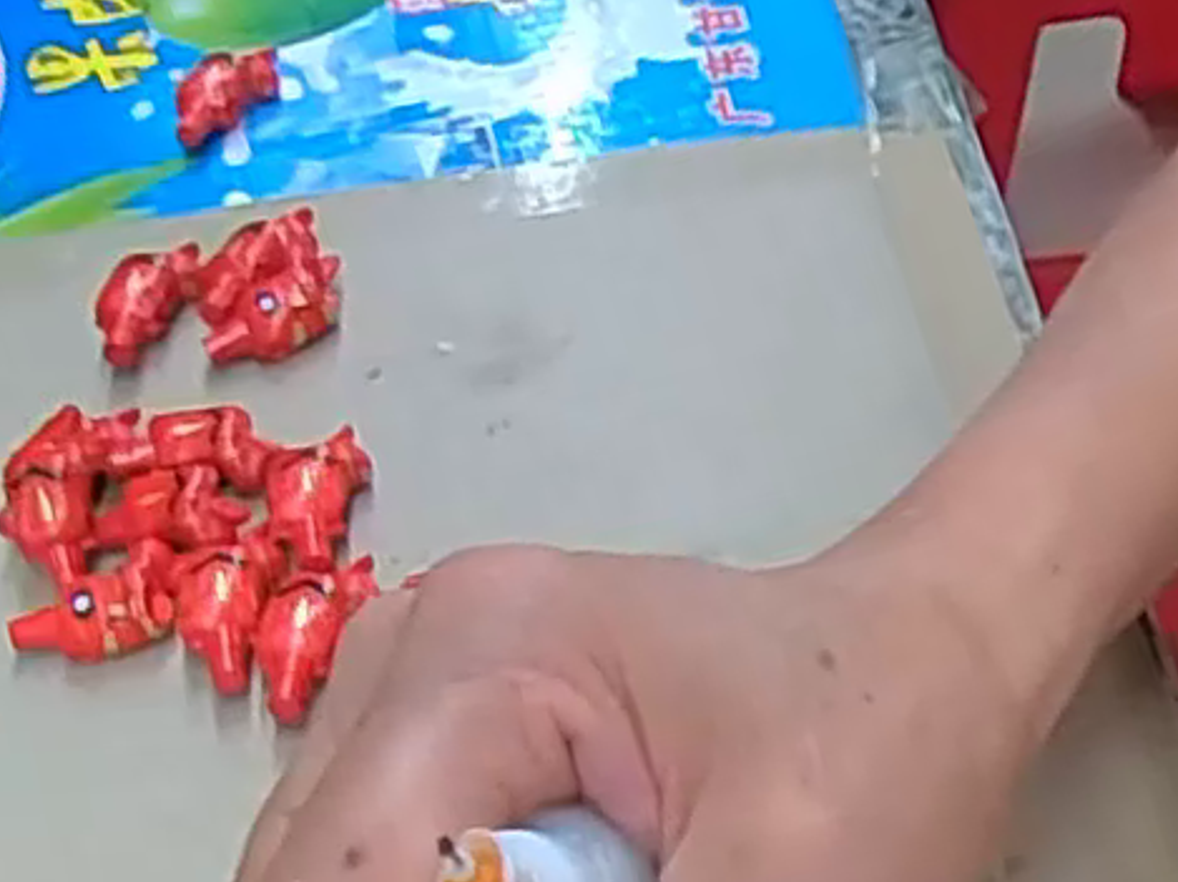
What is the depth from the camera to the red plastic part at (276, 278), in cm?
38.0
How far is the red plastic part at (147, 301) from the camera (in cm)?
38.3
